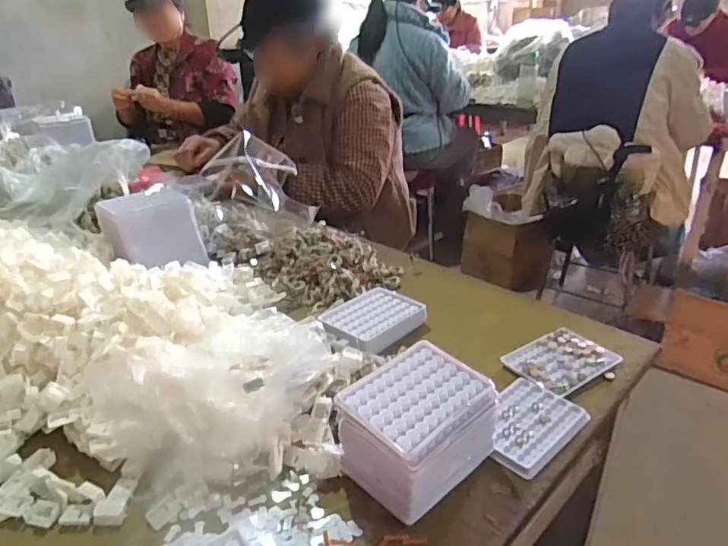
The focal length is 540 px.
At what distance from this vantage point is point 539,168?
200.0 centimetres

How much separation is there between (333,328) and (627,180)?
4.471 ft

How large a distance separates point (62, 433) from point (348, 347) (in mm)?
334

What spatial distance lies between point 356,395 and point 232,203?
2.193ft

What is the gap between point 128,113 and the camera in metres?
2.181

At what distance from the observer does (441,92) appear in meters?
2.355

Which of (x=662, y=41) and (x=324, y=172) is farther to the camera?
(x=662, y=41)

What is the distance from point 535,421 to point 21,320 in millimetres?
603

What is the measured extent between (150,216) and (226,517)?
54.0 cm

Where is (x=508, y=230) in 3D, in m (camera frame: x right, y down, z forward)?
(0.606, -0.181, 2.272)

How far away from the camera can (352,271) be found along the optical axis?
2.837ft

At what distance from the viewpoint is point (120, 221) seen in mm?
839

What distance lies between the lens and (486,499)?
50.5 cm

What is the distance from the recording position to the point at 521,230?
7.234ft

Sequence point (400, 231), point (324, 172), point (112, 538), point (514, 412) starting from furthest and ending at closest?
point (400, 231)
point (324, 172)
point (514, 412)
point (112, 538)

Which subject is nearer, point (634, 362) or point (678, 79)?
point (634, 362)

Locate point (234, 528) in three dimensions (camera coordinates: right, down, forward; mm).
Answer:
(-113, 222, 470)

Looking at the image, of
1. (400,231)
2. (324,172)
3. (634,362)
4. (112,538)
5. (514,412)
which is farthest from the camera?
(400,231)

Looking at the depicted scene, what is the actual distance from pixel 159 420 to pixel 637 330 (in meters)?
1.740

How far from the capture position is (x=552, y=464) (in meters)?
0.539

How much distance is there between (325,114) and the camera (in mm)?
1344

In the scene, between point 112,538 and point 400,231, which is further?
point 400,231

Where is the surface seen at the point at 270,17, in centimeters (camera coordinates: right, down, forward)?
(-22.9, -62.3, 131.9)
